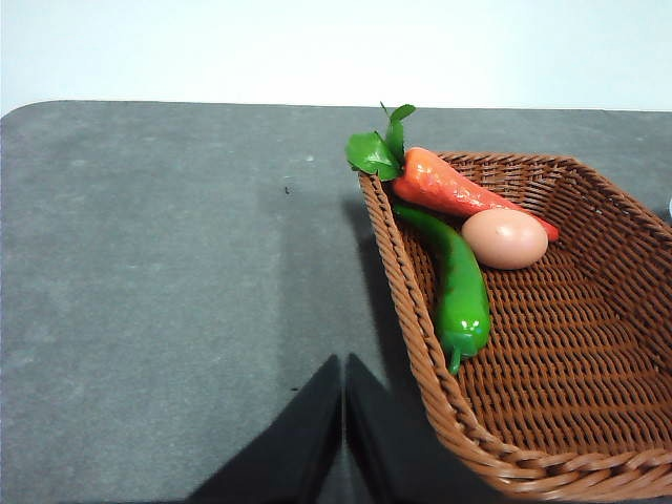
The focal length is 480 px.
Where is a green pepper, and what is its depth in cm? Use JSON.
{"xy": [458, 284], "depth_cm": 28.3}
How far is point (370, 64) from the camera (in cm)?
68.5
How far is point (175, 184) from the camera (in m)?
0.47
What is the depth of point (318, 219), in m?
0.42
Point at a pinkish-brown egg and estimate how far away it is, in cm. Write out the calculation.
Position in the image: (505, 239)
Edge pixels: (464, 238), (548, 238)
Span in pixels = 548 - 464 = 84 px
True span ≈ 5.9 cm
Depth = focal length * true span / span in pixels = 480 * 5.9 / 84 = 33.7 cm
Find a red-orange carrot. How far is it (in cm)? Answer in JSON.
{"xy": [463, 191], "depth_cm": 36.1}
